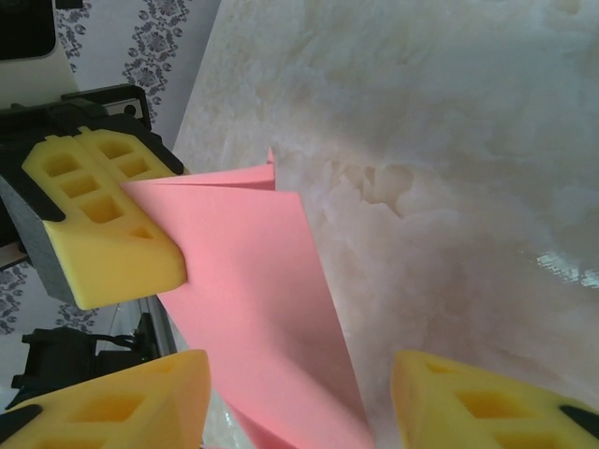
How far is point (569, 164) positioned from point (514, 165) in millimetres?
20

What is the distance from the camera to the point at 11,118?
12.2cm

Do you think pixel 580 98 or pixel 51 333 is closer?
pixel 580 98

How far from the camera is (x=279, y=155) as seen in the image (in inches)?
12.40

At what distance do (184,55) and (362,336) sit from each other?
568 millimetres

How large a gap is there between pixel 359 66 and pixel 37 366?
425 millimetres

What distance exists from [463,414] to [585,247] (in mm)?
102

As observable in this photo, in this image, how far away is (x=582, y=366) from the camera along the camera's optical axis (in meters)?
0.121

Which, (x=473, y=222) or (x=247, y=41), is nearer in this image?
(x=473, y=222)

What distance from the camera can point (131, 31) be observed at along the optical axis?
562 millimetres

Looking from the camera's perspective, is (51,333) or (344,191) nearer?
(344,191)

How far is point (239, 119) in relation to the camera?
406 millimetres

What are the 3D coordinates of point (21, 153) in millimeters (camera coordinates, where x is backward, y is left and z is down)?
(-111, 85, -23)

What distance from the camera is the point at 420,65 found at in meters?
0.206

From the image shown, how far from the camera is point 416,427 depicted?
76 millimetres

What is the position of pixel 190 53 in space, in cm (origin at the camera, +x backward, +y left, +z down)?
(-59.9, 17.9, -28.6)

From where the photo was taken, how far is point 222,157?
1.383 ft
